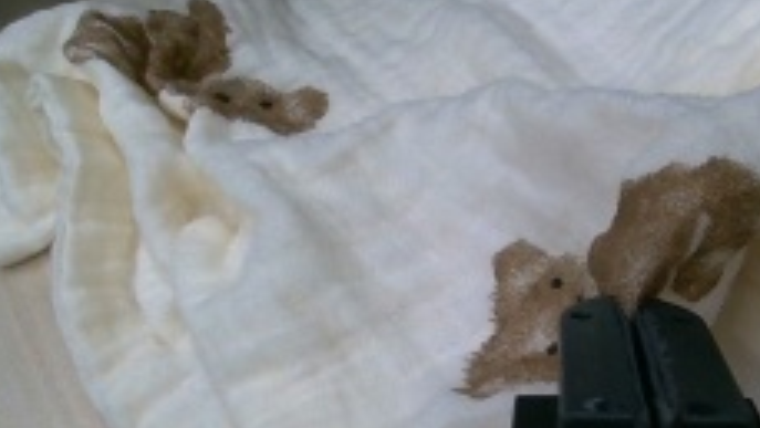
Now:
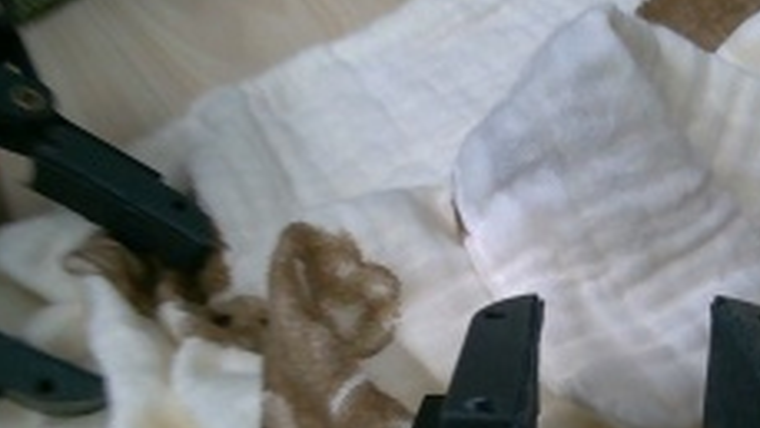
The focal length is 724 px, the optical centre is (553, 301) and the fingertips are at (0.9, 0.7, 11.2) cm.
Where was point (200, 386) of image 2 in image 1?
[212, 147]
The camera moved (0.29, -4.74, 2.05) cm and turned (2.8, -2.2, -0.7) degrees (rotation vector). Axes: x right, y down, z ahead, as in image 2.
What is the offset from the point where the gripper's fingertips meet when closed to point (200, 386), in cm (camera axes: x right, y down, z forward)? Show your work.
In image 1: (212, 147)
Lens distortion: small
With the camera's turn undone = (212, 147) rotated by (-2.8, 2.2, 0.7) degrees = (250, 182)
Parallax in y = 182 - 386 = -204 px
Pixels from centre = 182 - 301 = -119 px
Depth = (focal length · move down - pixels from centre · move ahead) / parallax = (724 · (-4.74) - (-119) · 2.05) / (-204) = (-3431.76 - (-243.95)) / (-204) = -3187.81 / (-204) = 15.6 cm
Right of the camera = (x - centre x) · depth / focal length = (200 - 553) · 15.6 / 724 = -7.6 cm
Down from the camera = (y - centre y) · depth / focal length = (386 - 301) · 15.6 / 724 = 1.8 cm
Offset = (right, down, depth) - fingertips = (-7.6, 1.8, 15.6) - (0.9, 0.7, 11.2) = (-8.5, 1.1, 4.4) cm
Would the fingertips close on that exact spot? no
